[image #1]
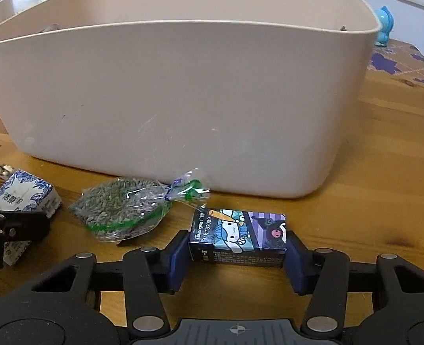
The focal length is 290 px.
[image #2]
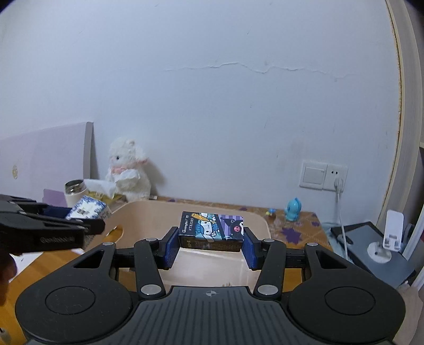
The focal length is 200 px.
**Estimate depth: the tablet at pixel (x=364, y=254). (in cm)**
It's about 44.0 cm away.

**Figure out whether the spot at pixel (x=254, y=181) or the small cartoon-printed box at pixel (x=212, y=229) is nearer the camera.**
Looks like the small cartoon-printed box at pixel (x=212, y=229).

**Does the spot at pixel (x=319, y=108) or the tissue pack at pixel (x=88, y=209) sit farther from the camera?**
Looks like the spot at pixel (x=319, y=108).

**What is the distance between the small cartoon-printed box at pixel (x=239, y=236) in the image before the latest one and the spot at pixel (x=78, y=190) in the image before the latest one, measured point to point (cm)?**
It comes to 13.9 cm.

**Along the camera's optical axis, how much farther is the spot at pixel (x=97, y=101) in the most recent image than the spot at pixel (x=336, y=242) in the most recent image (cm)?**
The spot at pixel (x=97, y=101) in the most recent image is 9.9 cm farther back.

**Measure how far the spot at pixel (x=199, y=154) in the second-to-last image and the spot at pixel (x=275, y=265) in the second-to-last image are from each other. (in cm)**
Somewhere around 7.5 cm.

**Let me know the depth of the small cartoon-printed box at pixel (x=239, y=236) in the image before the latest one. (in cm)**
13.3 cm or so.

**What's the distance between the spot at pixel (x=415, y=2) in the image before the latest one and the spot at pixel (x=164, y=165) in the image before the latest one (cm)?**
Close to 56.0 cm.

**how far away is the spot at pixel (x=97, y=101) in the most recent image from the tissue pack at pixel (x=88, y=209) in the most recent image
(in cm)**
64.1 cm or so.

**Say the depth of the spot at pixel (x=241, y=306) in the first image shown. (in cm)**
Roughly 14.5 cm from the viewpoint.

